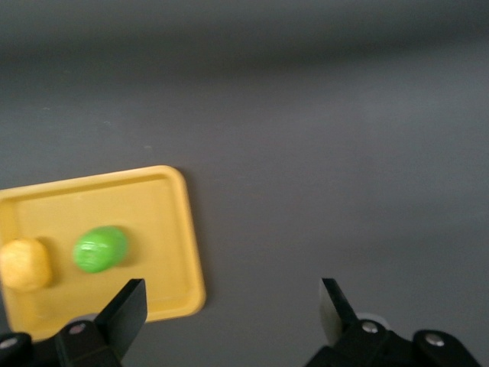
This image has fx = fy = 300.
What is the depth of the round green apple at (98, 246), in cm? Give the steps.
Real size ≈ 7.0 cm
Endpoints: (90, 230), (109, 267)
Size in the image = sqrt((109 - 90)^2 + (267 - 230)^2) = 42 px
Depth = focal length * real size / size in the image = 300 * 7.0 / 42 = 50.0 cm
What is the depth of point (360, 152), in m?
0.535
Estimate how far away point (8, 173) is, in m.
0.517
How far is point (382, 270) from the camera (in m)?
0.551
